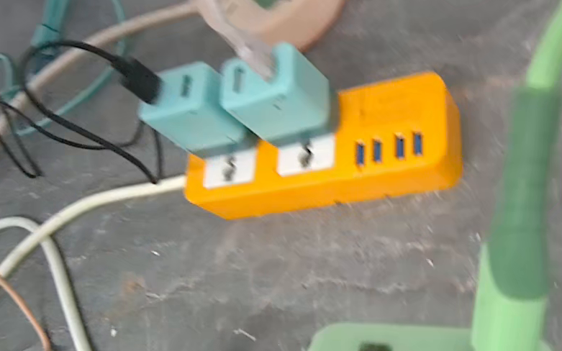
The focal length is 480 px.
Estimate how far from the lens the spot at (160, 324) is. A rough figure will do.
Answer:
13 inches.
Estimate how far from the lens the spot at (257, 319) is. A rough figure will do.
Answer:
11 inches.
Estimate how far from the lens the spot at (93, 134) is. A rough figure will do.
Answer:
16 inches.
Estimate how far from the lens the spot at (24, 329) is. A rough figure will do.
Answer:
15 inches.
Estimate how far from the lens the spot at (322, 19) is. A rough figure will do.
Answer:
13 inches.
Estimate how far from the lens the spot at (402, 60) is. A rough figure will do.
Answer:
11 inches.
